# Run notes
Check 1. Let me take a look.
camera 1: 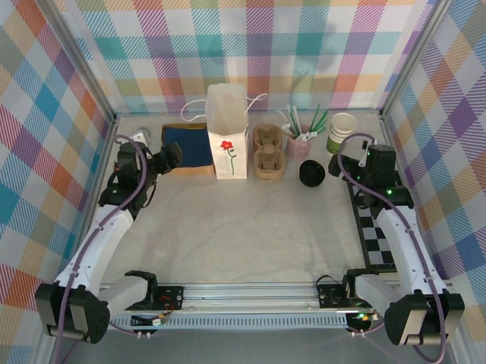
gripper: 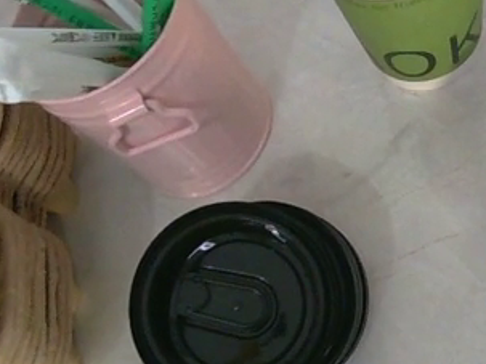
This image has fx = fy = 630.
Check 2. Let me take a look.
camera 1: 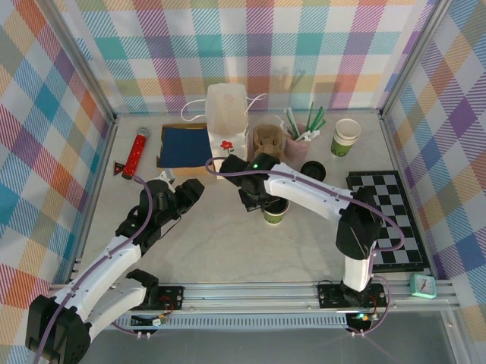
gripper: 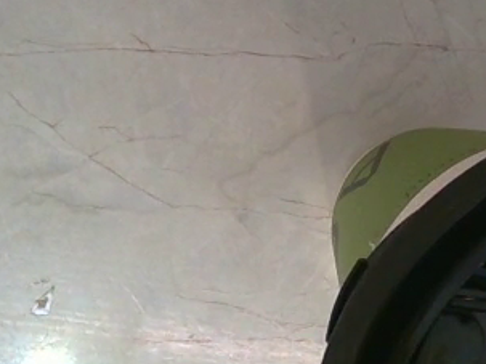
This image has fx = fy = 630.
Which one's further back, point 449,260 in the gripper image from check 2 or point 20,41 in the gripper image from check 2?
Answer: Point 20,41 in the gripper image from check 2
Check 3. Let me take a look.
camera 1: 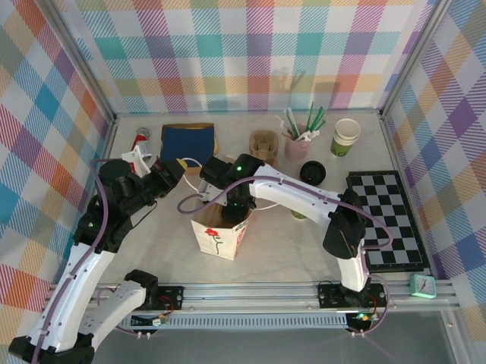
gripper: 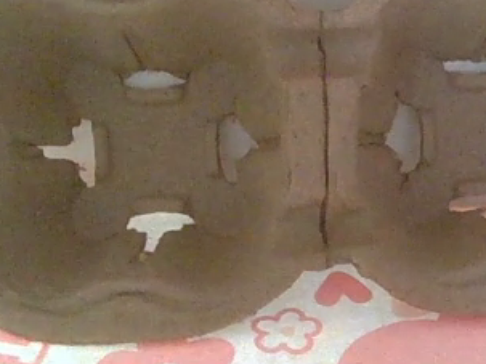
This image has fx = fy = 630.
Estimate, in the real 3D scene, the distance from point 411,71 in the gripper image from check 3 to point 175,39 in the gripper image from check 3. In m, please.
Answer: 0.079 m
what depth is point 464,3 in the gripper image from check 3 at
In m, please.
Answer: 0.199 m
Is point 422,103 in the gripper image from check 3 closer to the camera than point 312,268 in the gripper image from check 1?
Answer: Yep
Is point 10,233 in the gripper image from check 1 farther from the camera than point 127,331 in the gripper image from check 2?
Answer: Yep
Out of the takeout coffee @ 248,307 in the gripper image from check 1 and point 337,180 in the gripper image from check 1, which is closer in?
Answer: The takeout coffee @ 248,307 in the gripper image from check 1
